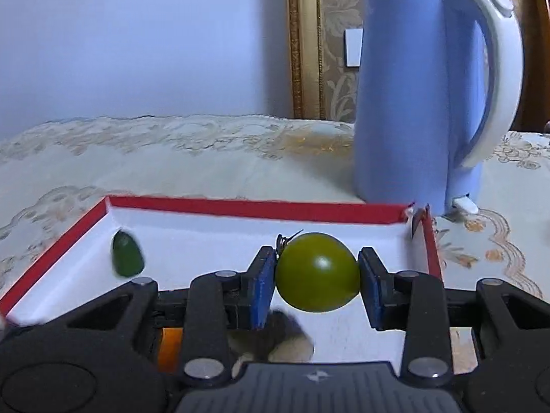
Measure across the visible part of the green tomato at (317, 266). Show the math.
Actual span ≈ 2.9 cm
Edges: (317, 233), (317, 312)
Apparent span = 312 - 233 = 79 px
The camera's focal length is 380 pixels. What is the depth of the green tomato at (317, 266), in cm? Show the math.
Depth = focal length · actual span / apparent span = 380 · 2.9 / 79 = 13.9 cm
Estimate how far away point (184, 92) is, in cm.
99.0
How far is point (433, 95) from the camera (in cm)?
33.1
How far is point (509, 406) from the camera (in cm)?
4.4
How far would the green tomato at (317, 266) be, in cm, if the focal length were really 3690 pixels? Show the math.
Depth = focal length · actual span / apparent span = 3690 · 2.9 / 79 = 135.5 cm
